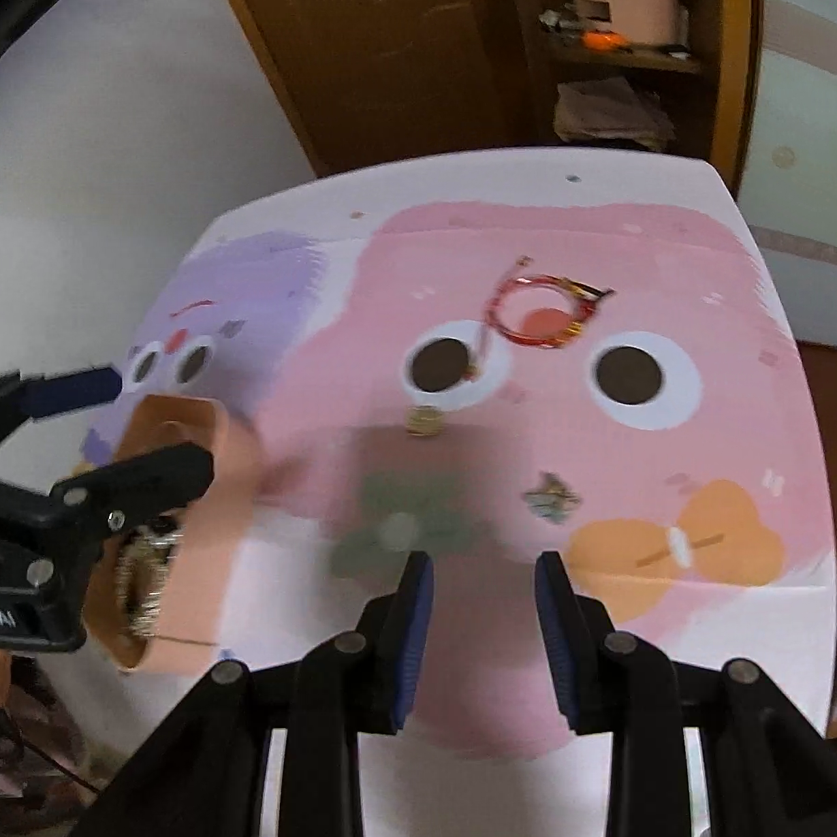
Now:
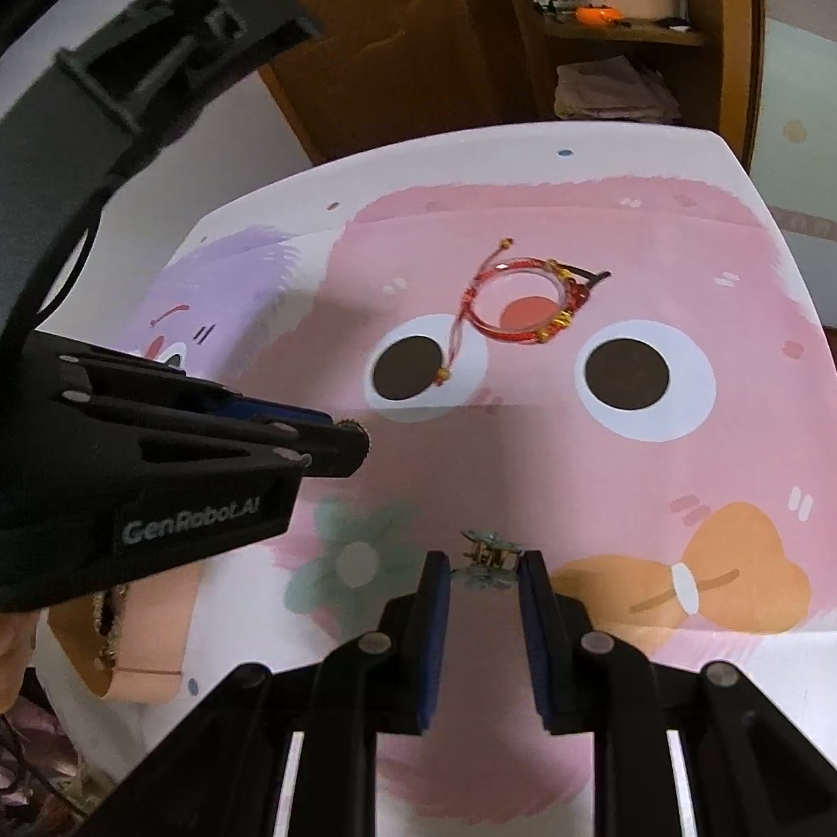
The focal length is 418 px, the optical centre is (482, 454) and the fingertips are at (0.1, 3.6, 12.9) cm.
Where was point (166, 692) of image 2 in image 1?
[195, 666]
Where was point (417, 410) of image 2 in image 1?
[450, 400]
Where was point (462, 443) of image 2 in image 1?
[491, 428]
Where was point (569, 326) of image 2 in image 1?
[579, 334]
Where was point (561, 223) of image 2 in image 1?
[571, 244]
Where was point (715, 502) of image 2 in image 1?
[703, 479]
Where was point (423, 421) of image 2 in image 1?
[456, 410]
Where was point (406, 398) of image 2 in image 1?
[439, 391]
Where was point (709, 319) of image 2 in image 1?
[698, 332]
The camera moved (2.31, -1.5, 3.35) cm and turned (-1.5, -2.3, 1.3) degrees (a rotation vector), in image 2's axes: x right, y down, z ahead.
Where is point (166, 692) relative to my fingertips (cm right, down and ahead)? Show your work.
Same point in image 1: (195, 666)
Lens distortion: too large to triangulate
Depth by eye ~ 16.2 cm
Right of the camera ~ -18.7 cm
Down from the camera ~ 14.0 cm
Offset = (right, down, depth) - fingertips = (-18.7, 14.0, 16.2) - (0.1, 3.6, 12.9) = (-18.8, 10.4, 3.3) cm
Would the fingertips close on that exact spot? no
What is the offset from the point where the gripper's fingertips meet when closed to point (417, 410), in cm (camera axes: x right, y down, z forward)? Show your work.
Same point in image 1: (450, 400)
Lens distortion: small
With the camera's turn undone = (450, 400) rotated by (1.5, 2.3, -1.3) degrees = (465, 390)
Parallax in x = 465 - 417 = 48 px
Pixels from centre = 465 - 482 = -17 px
Depth = (focal length * move right - pixels from centre * move ahead) / parallax = (418 * 2.31 - (-17) * 3.35) / 48 = (965.58 - (-56.95)) / 48 = 1022.53 / 48 = 21.3 cm
Right of the camera = (x - centre x) * depth / focal length = (417 - 482) * 21.3 / 418 = -3.3 cm
Down from the camera = (y - centre y) * depth / focal length = (410 - 454) * 21.3 / 418 = -2.2 cm
Offset = (right, down, depth) - fingertips = (-3.3, -2.2, 21.3) - (0.1, 3.6, 12.9) = (-3.4, -5.8, 8.4) cm
Would the fingertips close on that exact spot? no
